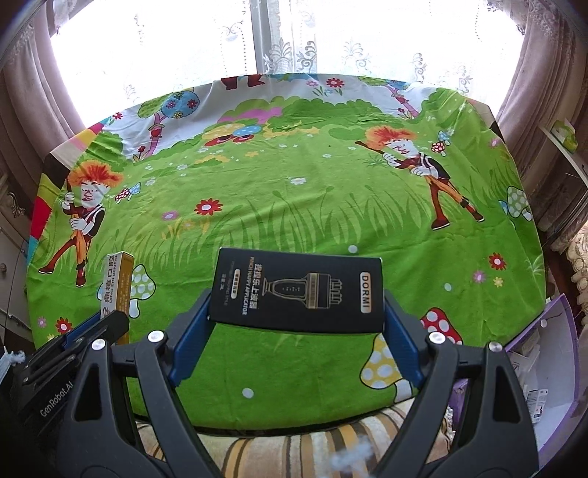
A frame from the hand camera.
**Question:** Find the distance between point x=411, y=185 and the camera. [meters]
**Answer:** Approx. 0.302 m

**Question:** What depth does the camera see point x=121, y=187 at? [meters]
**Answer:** Approx. 0.331 m

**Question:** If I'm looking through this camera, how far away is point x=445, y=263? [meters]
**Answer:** Approx. 0.223 m

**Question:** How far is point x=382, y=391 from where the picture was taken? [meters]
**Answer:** Approx. 0.152 m

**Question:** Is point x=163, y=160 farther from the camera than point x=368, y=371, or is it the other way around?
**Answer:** Point x=163, y=160

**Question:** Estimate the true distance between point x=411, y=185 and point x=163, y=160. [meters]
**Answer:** Approx. 0.441 m

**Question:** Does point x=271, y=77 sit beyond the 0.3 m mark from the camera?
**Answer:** Yes

